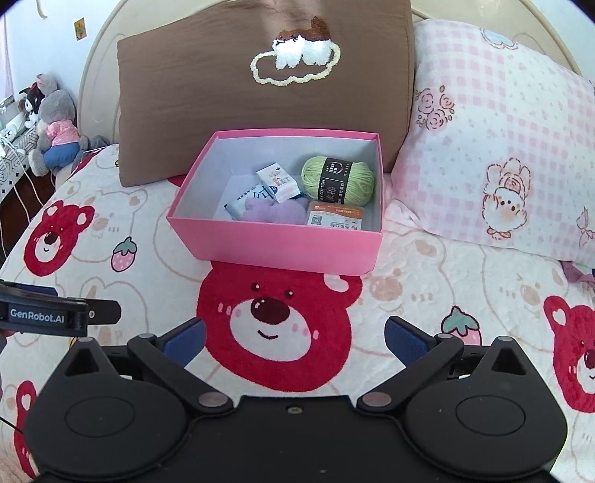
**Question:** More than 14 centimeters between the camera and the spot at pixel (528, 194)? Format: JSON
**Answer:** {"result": true}

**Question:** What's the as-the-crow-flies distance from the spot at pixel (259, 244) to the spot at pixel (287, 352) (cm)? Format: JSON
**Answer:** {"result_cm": 14.5}

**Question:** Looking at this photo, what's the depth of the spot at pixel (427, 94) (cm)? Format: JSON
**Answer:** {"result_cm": 34.9}

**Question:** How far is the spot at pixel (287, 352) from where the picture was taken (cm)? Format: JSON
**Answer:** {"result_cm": 34.4}

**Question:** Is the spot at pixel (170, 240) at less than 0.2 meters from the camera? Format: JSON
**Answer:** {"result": false}

